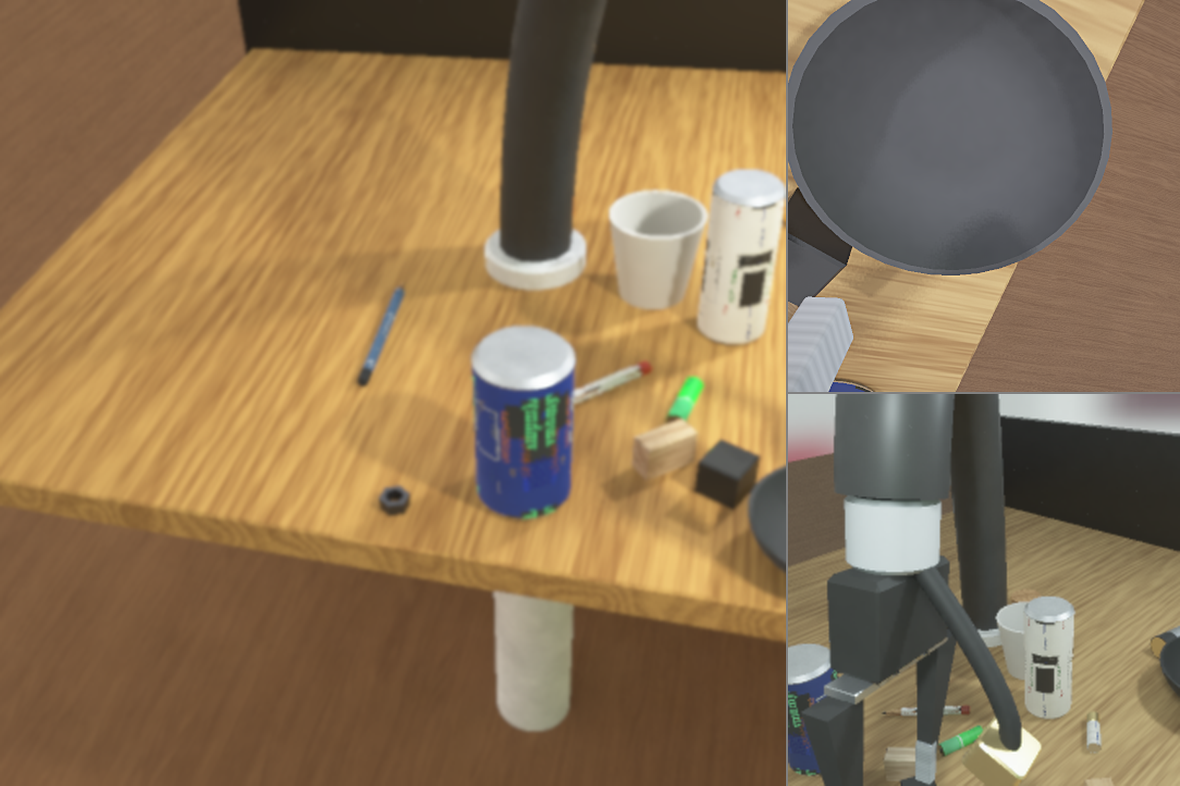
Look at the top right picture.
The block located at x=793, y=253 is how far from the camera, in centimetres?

I'd estimate 15.8 centimetres.

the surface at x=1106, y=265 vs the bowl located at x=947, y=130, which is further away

Farther: the surface at x=1106, y=265

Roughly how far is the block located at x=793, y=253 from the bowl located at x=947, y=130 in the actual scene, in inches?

~3.0 inches

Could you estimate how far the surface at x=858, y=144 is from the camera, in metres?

It's about 0.159 metres away.

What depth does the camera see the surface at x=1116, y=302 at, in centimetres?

It's roughly 118.1 centimetres from the lens.

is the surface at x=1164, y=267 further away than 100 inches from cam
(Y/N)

N.

